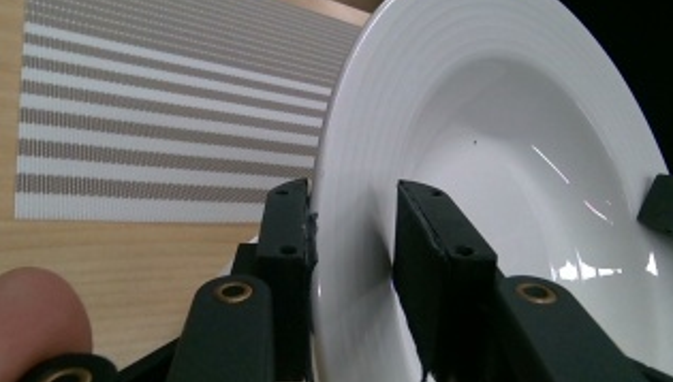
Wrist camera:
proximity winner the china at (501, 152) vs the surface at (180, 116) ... china at (501, 152)
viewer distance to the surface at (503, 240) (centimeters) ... 18.3
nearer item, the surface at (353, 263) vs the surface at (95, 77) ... surface at (353, 263)
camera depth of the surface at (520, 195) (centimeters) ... 19.3
